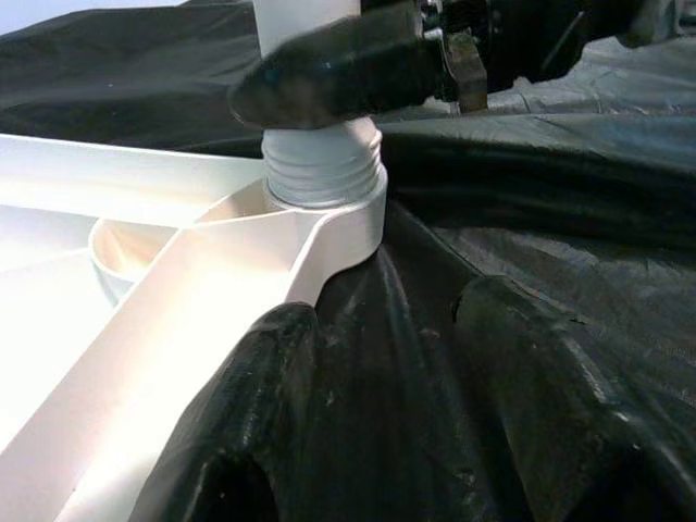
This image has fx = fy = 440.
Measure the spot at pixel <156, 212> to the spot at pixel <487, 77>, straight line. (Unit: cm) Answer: 14.4 cm
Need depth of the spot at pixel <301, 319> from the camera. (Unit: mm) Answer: 86 mm
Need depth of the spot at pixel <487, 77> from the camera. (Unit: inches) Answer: 5.3 in
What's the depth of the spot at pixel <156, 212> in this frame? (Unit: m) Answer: 0.191 m
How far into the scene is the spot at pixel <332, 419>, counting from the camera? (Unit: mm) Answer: 136 mm
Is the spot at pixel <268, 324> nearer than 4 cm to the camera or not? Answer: Nope
